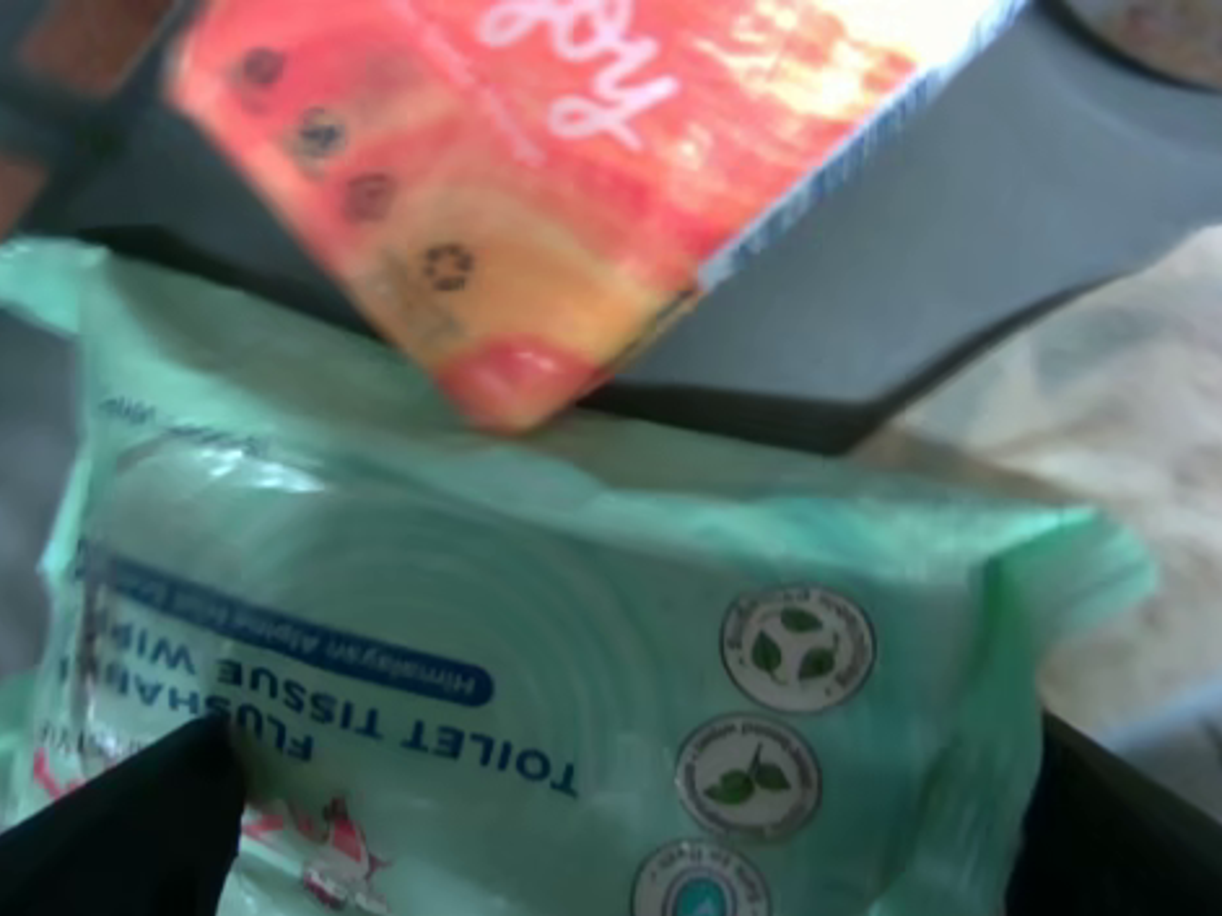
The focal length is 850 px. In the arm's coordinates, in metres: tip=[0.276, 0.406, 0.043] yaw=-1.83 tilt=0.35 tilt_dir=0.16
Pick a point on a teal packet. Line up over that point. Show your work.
Teal packet: at (611, 657)
Going straight down, the gripper lands at: (568, 767)
Offset right in the picture ≈ 0.005 m
Offset up in the picture ≈ 0.015 m
Picture right, in the arm's axes = (cos(yaw), sin(yaw)) = (cos(-1.83), sin(-1.83)) = (-0.256, -0.967)
Picture up, in the arm's axes = (-sin(yaw), cos(yaw)) = (0.967, -0.256)
Move = offset right × picture right + offset up × picture up = 0.005 × (-0.256, -0.967) + 0.015 × (0.967, -0.256) = (0.013, -0.009) m
New position = tip + move = (0.276, 0.406) + (0.013, -0.009) = (0.289, 0.397) m
Distance to move = √(0.013² + (-0.009)²) = 0.016 m
Already lined up (within 0.02 m)? 0.016 < 0.02, so yes
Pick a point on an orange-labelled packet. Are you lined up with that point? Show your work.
Orange-labelled packet: at (530, 159)
Going straight down, the gripper lands at: (568, 767)
Offset right in the picture ≈ -0.004 m
Offset up in the picture ≈ 0.065 m
Picture right, in the arm's axes = (cos(yaw), sin(yaw)) = (cos(-1.83), sin(-1.83)) = (-0.256, -0.967)
Picture up, in the arm's axes = (-sin(yaw), cos(yaw)) = (0.967, -0.256)
Move = offset right × picture right + offset up × picture up = -0.004 × (-0.256, -0.967) + 0.065 × (0.967, -0.256) = (0.064, -0.013) m
New position = tip + move = (0.276, 0.406) + (0.064, -0.013) = (0.340, 0.393) m
Distance to move = √(0.064² + (-0.013)²) = 0.065 m
Lined up (within 0.02 m)? 0.065 ≥ 0.02, so no
